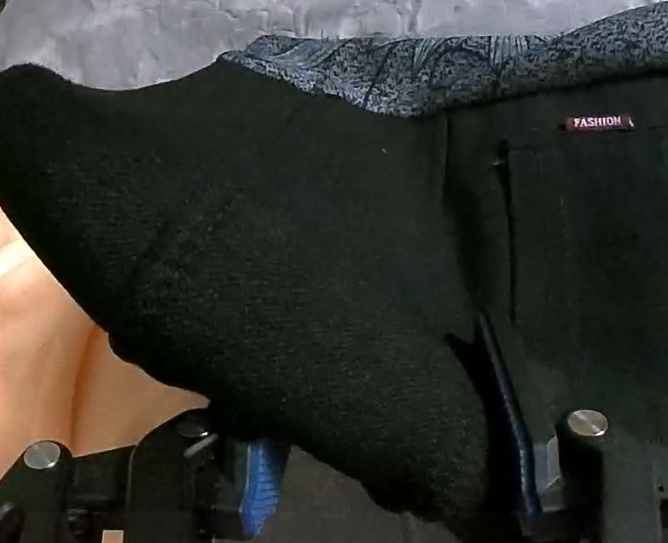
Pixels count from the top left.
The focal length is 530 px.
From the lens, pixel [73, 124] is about 8.3 centimeters away.
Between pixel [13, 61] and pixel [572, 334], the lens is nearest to pixel [572, 334].
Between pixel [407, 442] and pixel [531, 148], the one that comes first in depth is pixel [407, 442].
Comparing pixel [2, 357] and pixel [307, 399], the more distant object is pixel [2, 357].
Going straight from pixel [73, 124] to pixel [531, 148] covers 12.5 centimeters.
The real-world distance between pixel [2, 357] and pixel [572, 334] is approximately 24.2 centimeters.
